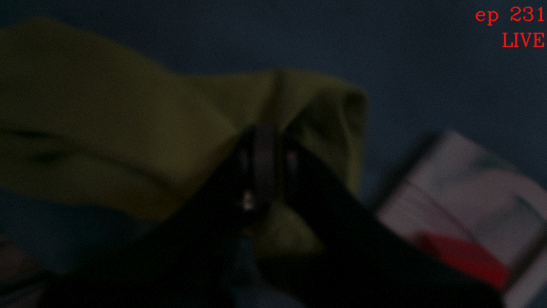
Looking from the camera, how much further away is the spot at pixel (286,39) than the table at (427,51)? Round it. About 0.02m further away.
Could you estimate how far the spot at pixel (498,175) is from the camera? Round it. Estimated at 0.13m.
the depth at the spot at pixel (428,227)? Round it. Estimated at 0.14m.
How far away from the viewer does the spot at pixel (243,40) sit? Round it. I'd estimate 0.17m.
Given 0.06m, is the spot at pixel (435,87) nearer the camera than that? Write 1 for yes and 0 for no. 0
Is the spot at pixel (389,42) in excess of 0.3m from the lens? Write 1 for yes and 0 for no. 0
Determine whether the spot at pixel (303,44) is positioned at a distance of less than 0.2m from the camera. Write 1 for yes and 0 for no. 1
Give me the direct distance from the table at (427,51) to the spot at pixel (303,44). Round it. 0.07m
